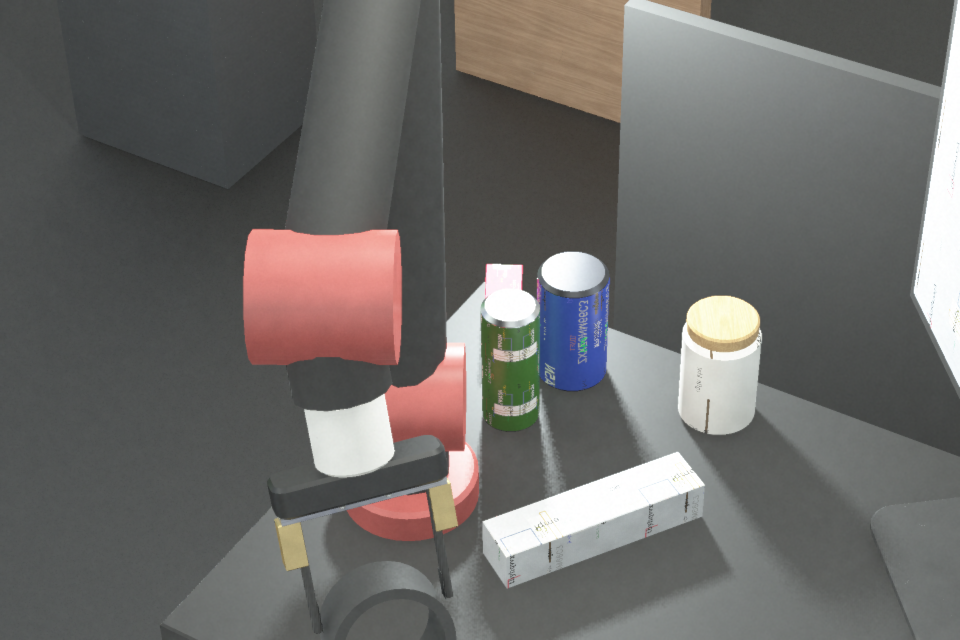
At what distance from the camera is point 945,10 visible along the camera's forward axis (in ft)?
12.52

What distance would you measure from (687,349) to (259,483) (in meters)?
1.15

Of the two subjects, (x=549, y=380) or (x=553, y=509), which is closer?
(x=553, y=509)

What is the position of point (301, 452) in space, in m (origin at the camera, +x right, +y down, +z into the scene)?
(-0.250, 0.186, 2.953)

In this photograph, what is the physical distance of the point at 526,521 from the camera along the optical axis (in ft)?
5.91

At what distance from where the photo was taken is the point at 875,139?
2.15 m

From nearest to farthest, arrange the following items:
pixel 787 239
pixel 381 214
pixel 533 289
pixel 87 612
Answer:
pixel 381 214
pixel 787 239
pixel 87 612
pixel 533 289

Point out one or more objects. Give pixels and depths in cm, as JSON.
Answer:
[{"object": "jar", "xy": [719, 365], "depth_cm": 187.6}, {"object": "can", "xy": [510, 360], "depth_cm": 188.3}]

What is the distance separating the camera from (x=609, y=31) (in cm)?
345.1

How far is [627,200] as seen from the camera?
2381mm

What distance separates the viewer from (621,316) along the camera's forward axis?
2.49m

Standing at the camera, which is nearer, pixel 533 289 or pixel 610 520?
pixel 610 520

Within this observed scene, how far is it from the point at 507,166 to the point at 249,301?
2082 millimetres

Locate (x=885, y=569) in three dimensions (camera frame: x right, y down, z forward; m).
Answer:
(0.347, 0.214, 1.804)

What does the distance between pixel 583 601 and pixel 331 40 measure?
0.56m

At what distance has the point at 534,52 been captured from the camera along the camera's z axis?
3563 millimetres

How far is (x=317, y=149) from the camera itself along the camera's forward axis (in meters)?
1.47

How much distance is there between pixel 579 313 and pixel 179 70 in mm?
1558
